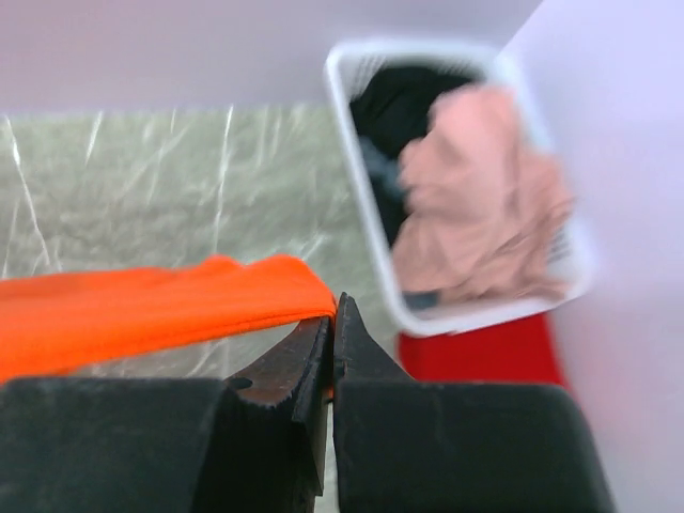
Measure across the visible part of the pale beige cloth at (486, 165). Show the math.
True span ≈ 23.6 cm
Endpoints: (476, 296), (493, 85)
Apparent span = √((493 − 476)² + (296 − 85)²) = 212 px
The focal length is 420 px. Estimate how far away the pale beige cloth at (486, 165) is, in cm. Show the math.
Depth = focal length × true span / apparent span = 420 × 23.6 / 212 = 46.8 cm
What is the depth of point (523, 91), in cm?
54.9
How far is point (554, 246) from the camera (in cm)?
52.1
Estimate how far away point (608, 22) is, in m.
0.43
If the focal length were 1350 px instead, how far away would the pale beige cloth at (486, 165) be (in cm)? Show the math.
Depth = focal length × true span / apparent span = 1350 × 23.6 / 212 = 150.3 cm
